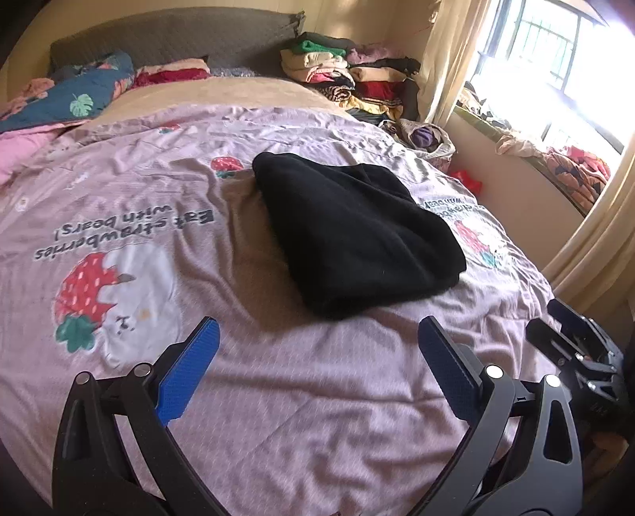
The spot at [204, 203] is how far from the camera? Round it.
Roughly 0.28 metres from the viewpoint.

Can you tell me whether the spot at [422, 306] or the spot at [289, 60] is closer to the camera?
The closer one is the spot at [422, 306].

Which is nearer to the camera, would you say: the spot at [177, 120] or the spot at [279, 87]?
Should be the spot at [177, 120].

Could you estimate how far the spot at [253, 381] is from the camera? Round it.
About 0.15 metres.

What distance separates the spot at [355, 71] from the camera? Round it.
The spot at [355, 71] sits about 1.34 metres away.

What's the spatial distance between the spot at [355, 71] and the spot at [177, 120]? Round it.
1.43 metres

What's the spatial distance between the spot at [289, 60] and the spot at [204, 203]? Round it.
1.71 metres or so.

